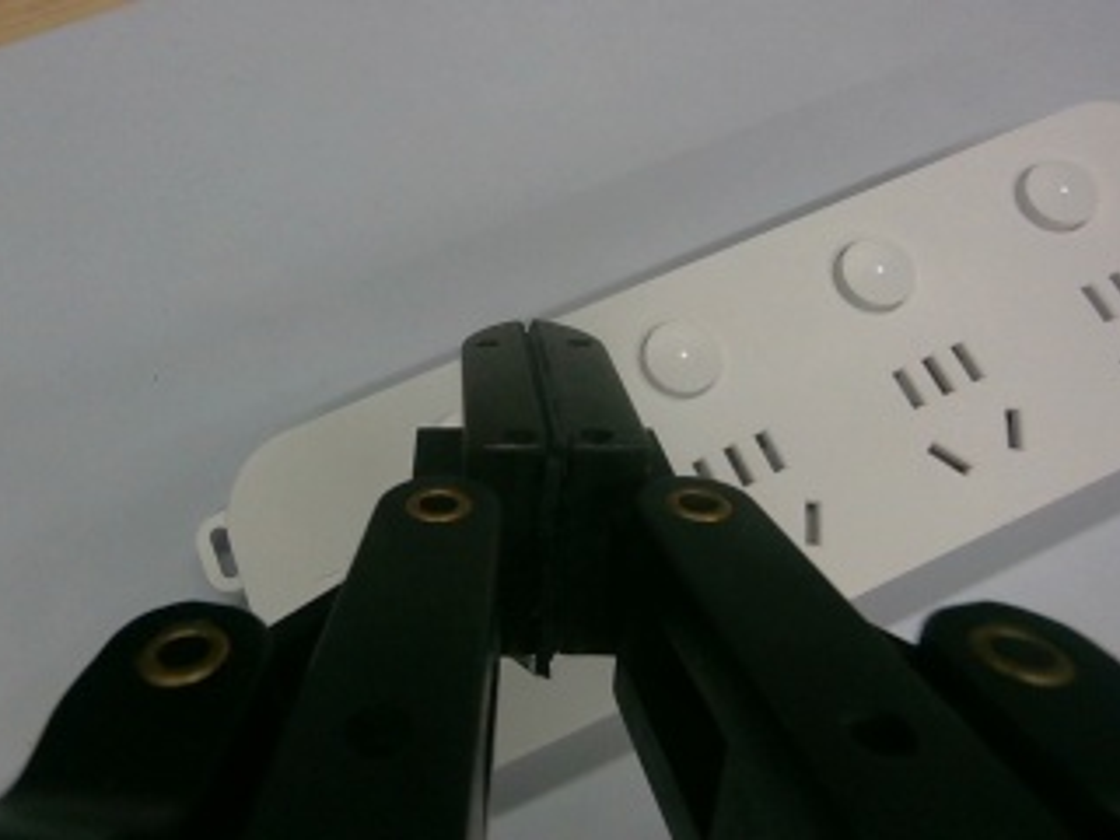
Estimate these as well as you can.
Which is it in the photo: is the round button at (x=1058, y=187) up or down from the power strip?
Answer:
Up.
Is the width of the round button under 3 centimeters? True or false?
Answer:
True.
